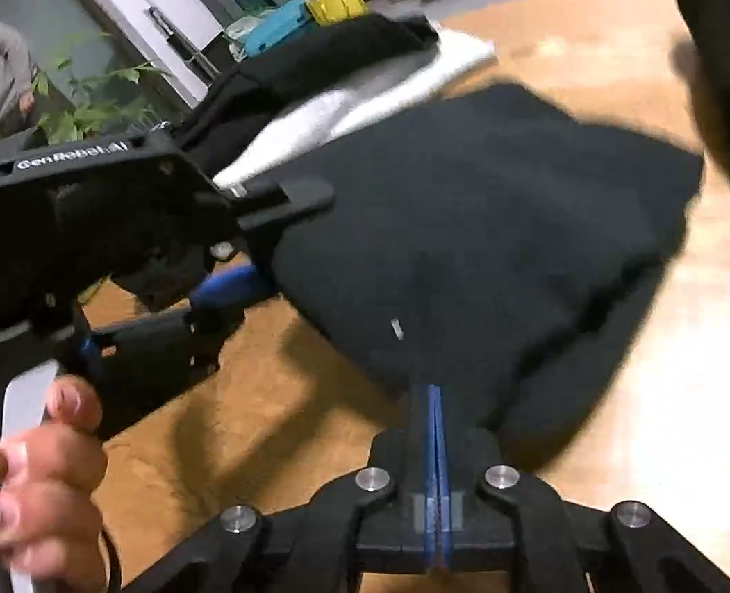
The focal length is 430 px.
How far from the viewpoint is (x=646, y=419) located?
155 millimetres

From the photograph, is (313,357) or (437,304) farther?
(313,357)

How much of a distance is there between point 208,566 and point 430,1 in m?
2.20

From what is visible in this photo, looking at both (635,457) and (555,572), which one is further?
(635,457)

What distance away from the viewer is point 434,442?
0.10 m

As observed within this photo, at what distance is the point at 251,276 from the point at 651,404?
18.7cm

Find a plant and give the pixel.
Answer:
[87,107]

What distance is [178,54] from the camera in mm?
2294

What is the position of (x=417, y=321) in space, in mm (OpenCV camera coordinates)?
(20, 10, 163)

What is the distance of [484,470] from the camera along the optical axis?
0.09 metres

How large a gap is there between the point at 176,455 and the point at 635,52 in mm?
528

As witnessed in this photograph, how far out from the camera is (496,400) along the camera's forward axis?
151mm

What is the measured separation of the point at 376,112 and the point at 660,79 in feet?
0.87

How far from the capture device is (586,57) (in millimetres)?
310

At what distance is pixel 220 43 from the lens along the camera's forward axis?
2.49 m

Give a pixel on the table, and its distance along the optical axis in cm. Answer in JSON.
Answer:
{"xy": [719, 323], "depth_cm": 15.3}

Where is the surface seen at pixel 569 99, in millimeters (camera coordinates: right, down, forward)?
(162, -161, 290)

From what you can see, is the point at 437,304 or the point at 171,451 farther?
the point at 171,451

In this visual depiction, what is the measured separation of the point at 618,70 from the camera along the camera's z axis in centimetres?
28.0
